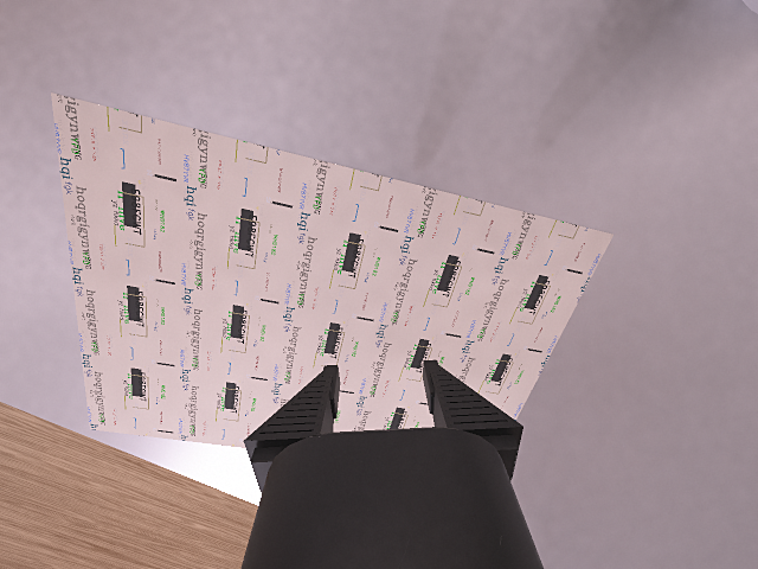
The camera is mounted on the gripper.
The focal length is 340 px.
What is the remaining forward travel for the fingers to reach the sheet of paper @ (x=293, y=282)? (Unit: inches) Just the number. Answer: 2
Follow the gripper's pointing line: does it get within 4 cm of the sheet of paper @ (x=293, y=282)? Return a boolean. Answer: false
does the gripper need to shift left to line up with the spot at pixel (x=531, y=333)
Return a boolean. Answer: false
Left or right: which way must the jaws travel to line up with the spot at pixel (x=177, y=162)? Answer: left
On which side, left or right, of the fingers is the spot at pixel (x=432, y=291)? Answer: right
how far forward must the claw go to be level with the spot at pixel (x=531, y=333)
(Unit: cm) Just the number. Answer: 5
